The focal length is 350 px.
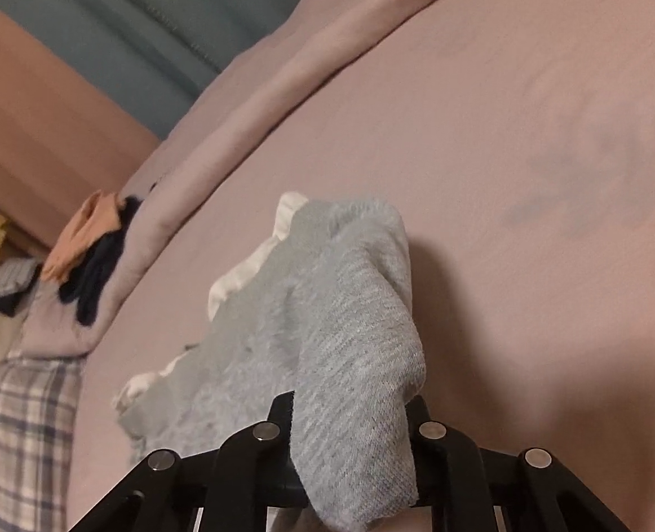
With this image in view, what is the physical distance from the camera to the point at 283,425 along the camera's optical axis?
0.280 feet

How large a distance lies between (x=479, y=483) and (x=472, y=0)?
2.012ft

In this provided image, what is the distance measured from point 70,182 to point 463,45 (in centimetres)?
160.9

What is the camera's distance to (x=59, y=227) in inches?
51.62

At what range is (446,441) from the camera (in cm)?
7.1

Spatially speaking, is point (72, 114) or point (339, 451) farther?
point (72, 114)

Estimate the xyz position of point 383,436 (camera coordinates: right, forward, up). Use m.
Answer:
(0.012, 0.069, -0.037)

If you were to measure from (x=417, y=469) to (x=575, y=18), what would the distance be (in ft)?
1.412

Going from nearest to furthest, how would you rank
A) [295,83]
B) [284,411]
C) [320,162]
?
[284,411]
[320,162]
[295,83]

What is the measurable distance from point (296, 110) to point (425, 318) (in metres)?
0.498

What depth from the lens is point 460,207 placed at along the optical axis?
0.732 feet

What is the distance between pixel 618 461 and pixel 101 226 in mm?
915

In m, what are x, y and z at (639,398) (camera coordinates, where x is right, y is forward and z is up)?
(0.131, 0.095, -0.056)

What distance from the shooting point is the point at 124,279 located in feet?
2.371

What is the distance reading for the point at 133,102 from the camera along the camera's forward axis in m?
1.135

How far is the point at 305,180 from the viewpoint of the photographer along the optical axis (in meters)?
0.404

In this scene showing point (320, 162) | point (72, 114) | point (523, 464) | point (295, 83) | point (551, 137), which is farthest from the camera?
point (72, 114)

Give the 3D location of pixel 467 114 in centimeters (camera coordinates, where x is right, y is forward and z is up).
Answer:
(12.1, 26.9, 13.5)

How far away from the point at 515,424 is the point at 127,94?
1524 mm

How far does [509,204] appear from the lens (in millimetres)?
196

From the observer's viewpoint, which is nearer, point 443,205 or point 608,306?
point 608,306

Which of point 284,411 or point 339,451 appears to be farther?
point 284,411

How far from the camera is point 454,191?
0.770 feet
